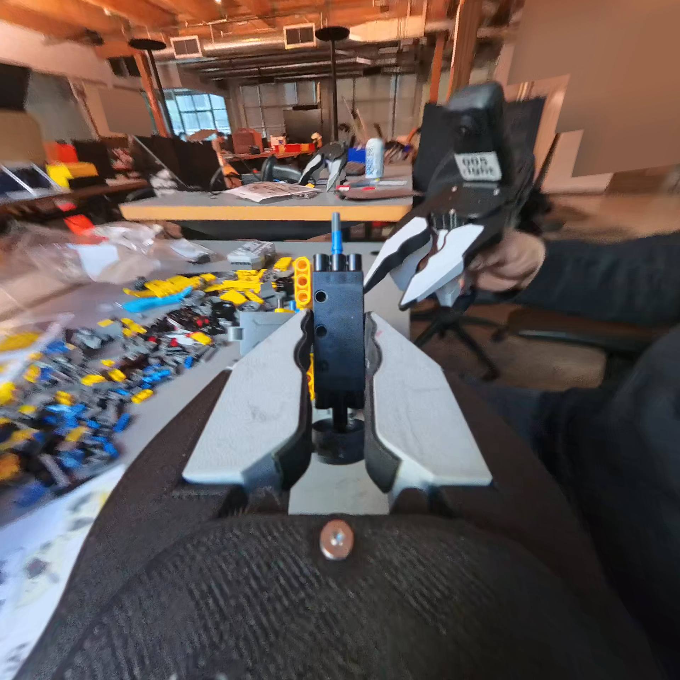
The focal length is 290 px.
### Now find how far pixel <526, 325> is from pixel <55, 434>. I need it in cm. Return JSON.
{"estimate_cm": 54.7}

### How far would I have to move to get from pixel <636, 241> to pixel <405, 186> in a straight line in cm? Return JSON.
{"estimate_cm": 67.2}

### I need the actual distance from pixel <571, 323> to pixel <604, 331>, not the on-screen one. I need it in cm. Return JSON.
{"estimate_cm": 3.6}

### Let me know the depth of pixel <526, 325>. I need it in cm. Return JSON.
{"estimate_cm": 41.8}

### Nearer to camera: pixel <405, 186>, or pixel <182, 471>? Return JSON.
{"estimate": "pixel <182, 471>"}

